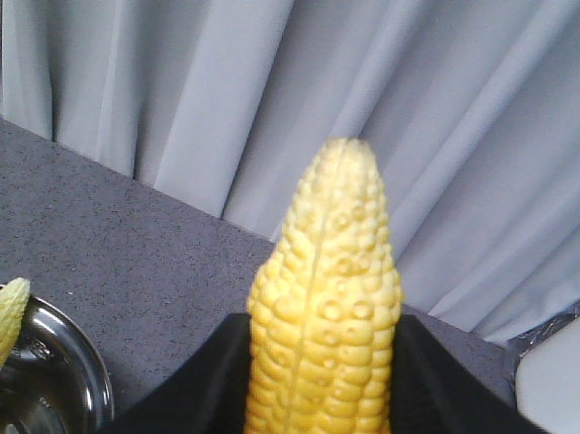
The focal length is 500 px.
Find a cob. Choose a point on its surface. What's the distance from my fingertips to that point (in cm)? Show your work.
Where the fingertips would meet: pixel (323, 349), depth ≈ 12.0 cm
Cob: pixel (324, 302), depth ≈ 10.6 cm
Forward = object depth − fingertip depth = 10.6 − 12.0 = -1.4 cm
Right of the fingertips ≈ 0.0 cm
Down from the fingertips ≈ -1.4 cm
Total distance = √(forward² + right² + down²) = √((-1.4)² + 0.0² + (-1.4)²) = 2.0 cm
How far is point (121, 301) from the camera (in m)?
0.551
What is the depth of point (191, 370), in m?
0.089
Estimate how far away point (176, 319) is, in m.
0.561
